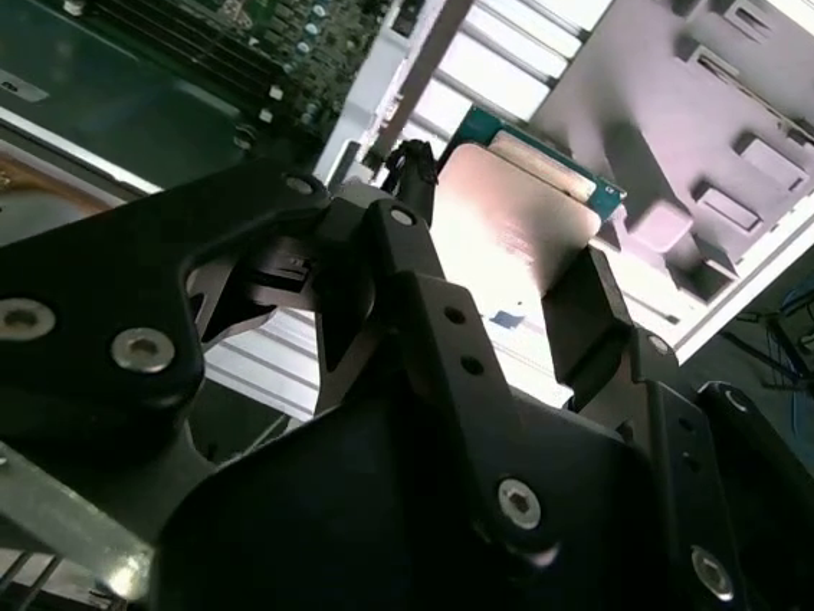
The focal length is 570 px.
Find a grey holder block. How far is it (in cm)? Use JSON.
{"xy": [752, 150], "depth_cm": 42.4}
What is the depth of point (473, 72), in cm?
42.9
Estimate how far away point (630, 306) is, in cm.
53.0
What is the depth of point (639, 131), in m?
0.431
